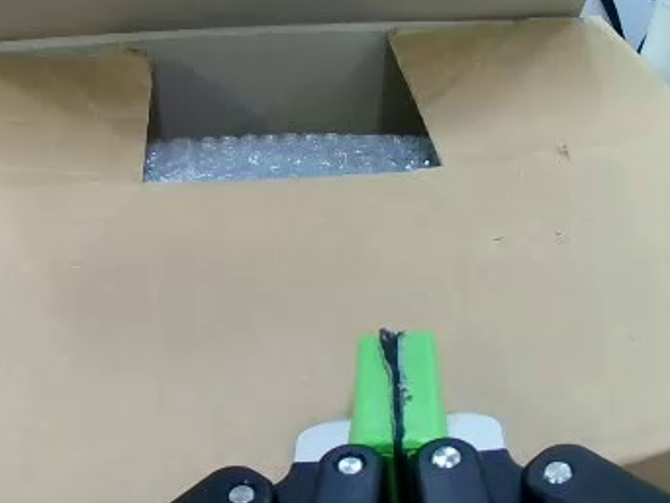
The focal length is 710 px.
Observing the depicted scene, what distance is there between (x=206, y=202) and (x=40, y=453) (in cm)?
9.9

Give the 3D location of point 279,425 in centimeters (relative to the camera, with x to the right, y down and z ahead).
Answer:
(-1.3, 4.1, 16.2)

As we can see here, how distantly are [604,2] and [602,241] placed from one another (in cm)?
193.1

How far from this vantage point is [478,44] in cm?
32.3

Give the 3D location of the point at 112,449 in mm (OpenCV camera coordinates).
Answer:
(-51, 46, 154)

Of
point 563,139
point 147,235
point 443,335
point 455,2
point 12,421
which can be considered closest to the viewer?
point 12,421

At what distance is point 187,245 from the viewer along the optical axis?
0.683ft

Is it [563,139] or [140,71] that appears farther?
[140,71]

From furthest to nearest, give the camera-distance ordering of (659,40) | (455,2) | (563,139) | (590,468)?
(659,40) > (455,2) > (563,139) > (590,468)

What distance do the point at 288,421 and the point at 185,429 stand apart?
24mm

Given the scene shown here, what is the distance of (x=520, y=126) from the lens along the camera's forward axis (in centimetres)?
26.7

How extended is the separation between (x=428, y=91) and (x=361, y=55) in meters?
0.066

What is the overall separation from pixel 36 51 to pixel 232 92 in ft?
0.324

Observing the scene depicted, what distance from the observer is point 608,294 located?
0.197m

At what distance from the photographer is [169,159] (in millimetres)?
272

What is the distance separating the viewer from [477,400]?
169mm

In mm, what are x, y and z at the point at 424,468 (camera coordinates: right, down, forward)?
(14, 34, 106)

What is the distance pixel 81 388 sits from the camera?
166mm

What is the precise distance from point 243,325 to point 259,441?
0.119 feet

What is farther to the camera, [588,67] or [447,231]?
[588,67]

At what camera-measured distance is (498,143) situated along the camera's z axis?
25.6 cm

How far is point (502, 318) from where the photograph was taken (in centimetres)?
19.1

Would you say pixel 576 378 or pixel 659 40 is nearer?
pixel 576 378
